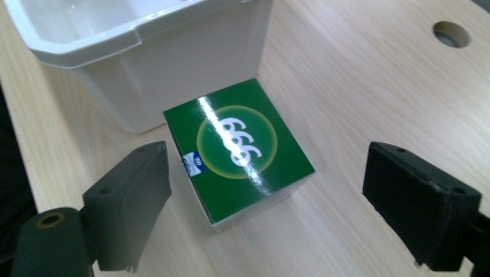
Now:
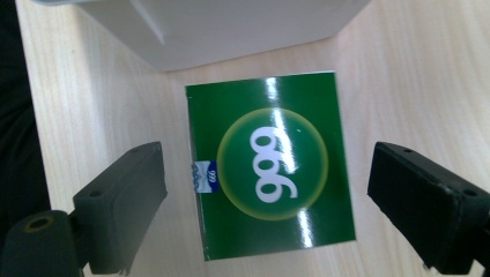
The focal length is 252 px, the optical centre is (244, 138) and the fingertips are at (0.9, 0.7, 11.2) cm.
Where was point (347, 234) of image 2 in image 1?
[307, 169]
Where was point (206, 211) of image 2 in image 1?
[200, 189]
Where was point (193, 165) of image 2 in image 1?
[182, 159]
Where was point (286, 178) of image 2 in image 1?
[250, 146]
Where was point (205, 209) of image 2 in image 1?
[199, 188]
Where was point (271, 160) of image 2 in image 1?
[235, 138]
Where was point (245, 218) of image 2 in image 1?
[231, 182]
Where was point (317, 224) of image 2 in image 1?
[282, 170]
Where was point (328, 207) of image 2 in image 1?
[286, 155]
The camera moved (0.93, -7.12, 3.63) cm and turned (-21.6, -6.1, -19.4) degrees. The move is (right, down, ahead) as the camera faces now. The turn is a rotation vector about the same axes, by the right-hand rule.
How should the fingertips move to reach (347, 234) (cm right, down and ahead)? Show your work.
In image 1: (307, 169)
Lens distortion: small
Without the rotation = (307, 169) rotated by (21.6, 6.1, 19.4) degrees = (339, 99)
Disparity in y = 99 - 234 = -135 px
Pixels from centre = 99 - 138 = -39 px
Depth = (focal length · move down - pixels from centre · move ahead) / disparity = (252 · (-7.12) - (-39) · 3.63) / (-135) = (-1794.24 - (-141.57)) / (-135) = -1652.67 / (-135) = 12.2 cm
Right of the camera = (x - centre x) · depth / focal length = (347 - 244) · 12.2 / 252 = 5.0 cm
Down from the camera = (y - centre y) · depth / focal length = (234 - 138) · 12.2 / 252 = 4.6 cm
From the fingertips = (right, down, depth) - fingertips = (5.0, 4.6, 12.2) - (0.9, 0.7, 11.2) = (4.1, 3.9, 1.0) cm
Between the fingers? no
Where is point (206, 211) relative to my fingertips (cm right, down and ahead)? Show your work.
In image 1: (200, 189)
Lens distortion: small
Without the rotation = (200, 189) rotated by (21.6, 6.1, 19.4) degrees = (229, 82)
Disparity in y = 82 - 211 = -129 px
Pixels from centre = 82 - 138 = -56 px
Depth = (focal length · move down - pixels from centre · move ahead) / disparity = (252 · (-7.12) - (-56) · 3.63) / (-129) = (-1794.24 - (-203.28)) / (-129) = -1590.96 / (-129) = 12.3 cm
Right of the camera = (x - centre x) · depth / focal length = (206 - 244) · 12.3 / 252 = -1.9 cm
Down from the camera = (y - centre y) · depth / focal length = (211 - 138) · 12.3 / 252 = 3.6 cm
From the fingertips = (right, down, depth) - fingertips = (-1.9, 3.6, 12.3) - (0.9, 0.7, 11.2) = (-2.8, 2.9, 1.1) cm
Between the fingers? no
